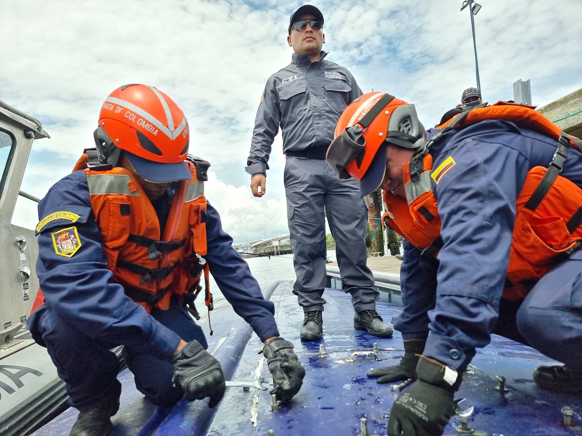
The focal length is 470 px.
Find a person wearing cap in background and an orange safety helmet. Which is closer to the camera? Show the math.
Person wearing cap in background: pixel (311, 174), depth: about 214.9 cm
Orange safety helmet: pixel (372, 136), depth: about 136.8 cm
Depths: 136.8 < 214.9
Closer to the camera: orange safety helmet
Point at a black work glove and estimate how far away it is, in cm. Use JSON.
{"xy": [198, 373], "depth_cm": 125.7}
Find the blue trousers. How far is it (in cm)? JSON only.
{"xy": [103, 364], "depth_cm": 137.9}
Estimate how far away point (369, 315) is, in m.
2.020
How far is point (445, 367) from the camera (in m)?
0.990
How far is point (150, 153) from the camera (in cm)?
145.7
